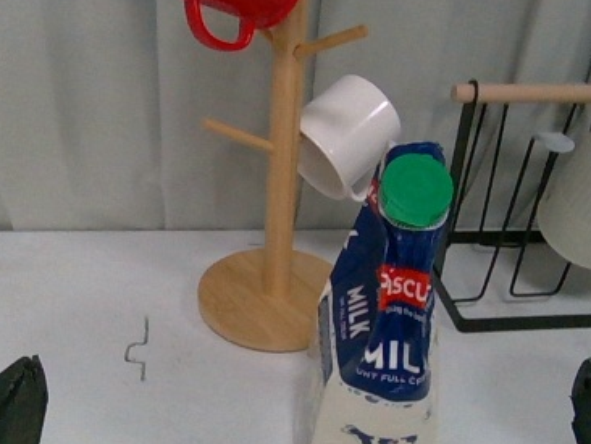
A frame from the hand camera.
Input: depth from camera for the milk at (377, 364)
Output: approx. 28.3 cm
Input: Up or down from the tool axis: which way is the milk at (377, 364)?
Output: down
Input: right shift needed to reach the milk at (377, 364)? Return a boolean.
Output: true
